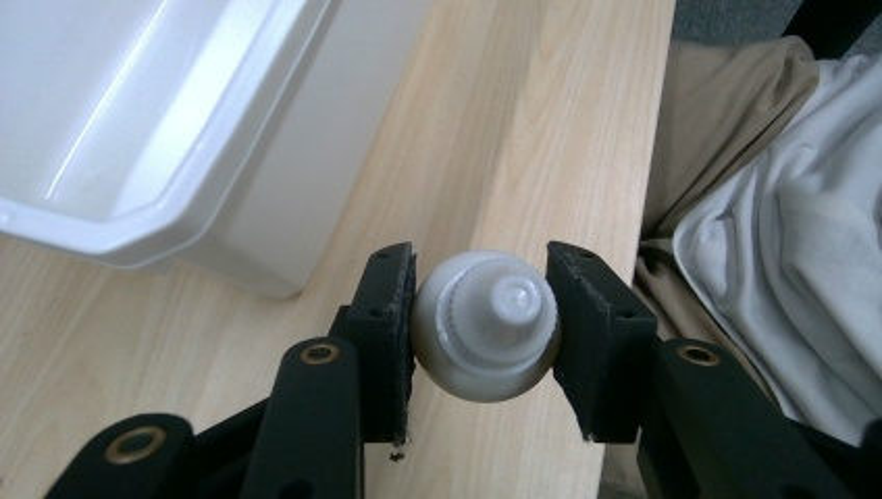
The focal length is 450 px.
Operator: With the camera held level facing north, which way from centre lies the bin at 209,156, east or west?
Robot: West.
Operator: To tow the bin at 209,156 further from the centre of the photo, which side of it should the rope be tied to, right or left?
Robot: Left.
